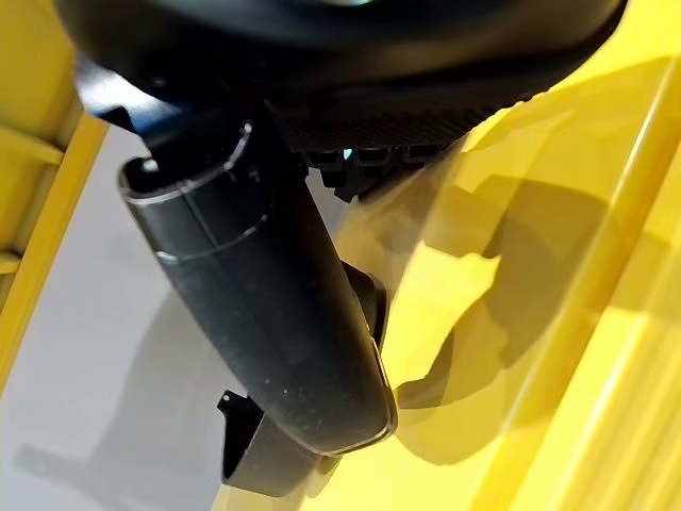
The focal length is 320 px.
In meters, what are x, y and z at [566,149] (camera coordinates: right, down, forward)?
(0.060, -0.031, 0.085)

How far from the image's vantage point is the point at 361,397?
72 mm

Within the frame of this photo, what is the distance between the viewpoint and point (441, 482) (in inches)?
3.09

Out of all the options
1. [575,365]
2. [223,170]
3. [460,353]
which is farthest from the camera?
[460,353]

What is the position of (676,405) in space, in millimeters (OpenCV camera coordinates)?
(55, 23, 52)

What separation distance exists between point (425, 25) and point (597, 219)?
5.7cm

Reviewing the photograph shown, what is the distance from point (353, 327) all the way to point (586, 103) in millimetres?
85

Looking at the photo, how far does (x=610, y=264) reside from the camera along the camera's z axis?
0.065 metres

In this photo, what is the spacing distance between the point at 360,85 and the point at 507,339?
0.066 metres

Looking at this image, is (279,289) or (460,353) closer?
(279,289)

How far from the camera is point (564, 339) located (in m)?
0.066

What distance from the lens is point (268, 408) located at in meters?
0.070

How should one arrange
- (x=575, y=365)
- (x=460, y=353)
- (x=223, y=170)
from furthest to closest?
1. (x=460, y=353)
2. (x=575, y=365)
3. (x=223, y=170)

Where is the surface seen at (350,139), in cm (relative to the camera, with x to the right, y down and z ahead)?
(0.2, -2.4, 6.0)

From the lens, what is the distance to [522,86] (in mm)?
47

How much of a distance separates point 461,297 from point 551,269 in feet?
0.100

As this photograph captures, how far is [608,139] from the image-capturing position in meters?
0.074

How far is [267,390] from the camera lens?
66 millimetres

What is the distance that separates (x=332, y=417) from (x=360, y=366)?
0.015 m

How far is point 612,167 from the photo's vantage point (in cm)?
7.0

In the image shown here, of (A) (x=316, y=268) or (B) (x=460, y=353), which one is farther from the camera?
(B) (x=460, y=353)

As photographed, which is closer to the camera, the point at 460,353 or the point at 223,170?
the point at 223,170
